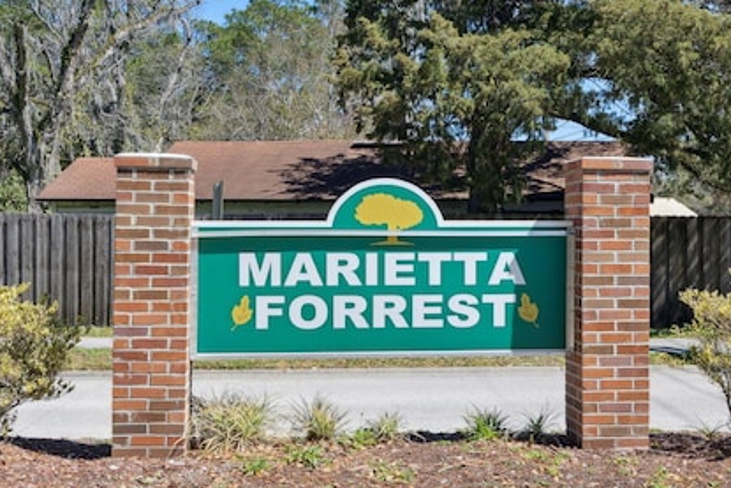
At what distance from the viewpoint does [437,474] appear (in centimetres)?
582

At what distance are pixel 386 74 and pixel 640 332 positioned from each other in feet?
36.9

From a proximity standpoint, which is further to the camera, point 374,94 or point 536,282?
point 374,94

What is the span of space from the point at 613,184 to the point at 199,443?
3283 mm

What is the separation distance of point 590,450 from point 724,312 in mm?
1277

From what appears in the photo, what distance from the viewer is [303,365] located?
12517mm

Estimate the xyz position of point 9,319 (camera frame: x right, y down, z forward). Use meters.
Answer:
(-2.20, 0.46, 5.95)

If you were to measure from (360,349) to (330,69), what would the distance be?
37.0 metres

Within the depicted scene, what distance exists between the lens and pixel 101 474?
5.83 meters

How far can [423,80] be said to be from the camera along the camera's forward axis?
15.6 meters

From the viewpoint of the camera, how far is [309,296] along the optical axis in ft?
21.4

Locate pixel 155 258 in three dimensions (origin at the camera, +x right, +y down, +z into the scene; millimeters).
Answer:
(-1341, 87, 6092)

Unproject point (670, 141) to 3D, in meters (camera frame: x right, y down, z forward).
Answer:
(5.16, -1.73, 15.53)

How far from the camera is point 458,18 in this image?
16905mm

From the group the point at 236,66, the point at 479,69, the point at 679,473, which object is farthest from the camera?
the point at 236,66

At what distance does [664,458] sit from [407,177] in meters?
16.1

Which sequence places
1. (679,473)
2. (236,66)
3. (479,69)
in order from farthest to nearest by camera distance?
(236,66)
(479,69)
(679,473)

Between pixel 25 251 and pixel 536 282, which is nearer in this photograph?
pixel 536 282

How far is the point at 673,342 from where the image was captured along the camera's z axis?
14601mm

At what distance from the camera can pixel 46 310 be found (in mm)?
6311

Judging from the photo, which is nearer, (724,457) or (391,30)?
(724,457)

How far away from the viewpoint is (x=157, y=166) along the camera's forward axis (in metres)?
6.05

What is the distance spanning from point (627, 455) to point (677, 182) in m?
27.0
